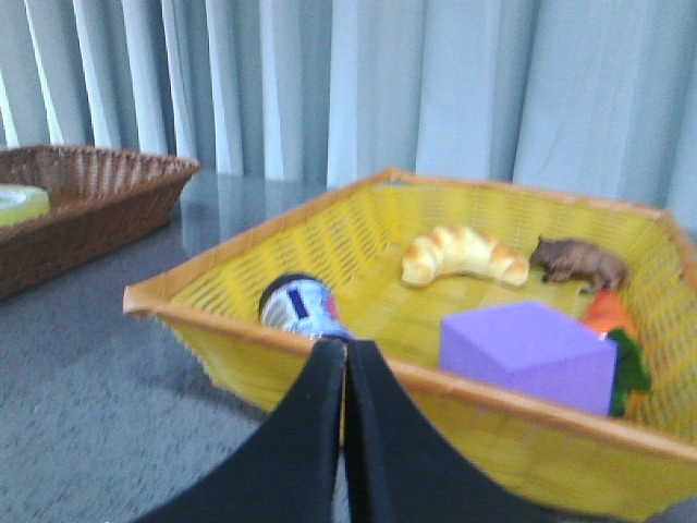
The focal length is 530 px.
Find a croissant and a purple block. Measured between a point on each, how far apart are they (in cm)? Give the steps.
Croissant: pixel (453, 250), depth ≈ 47.3 cm
Purple block: pixel (524, 348), depth ≈ 25.4 cm
Offset across the image ≈ 4.7 cm
Depth offset = 47.3 − 25.4 = 21.9 cm
Distance = √(offset across the image² + depth offset²) = √(4.7² + 21.9²) = 22.4 cm
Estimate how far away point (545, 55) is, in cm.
65.5
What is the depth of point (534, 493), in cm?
24.2
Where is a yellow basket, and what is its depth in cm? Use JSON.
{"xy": [564, 458], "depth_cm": 21.5}
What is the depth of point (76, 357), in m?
0.359
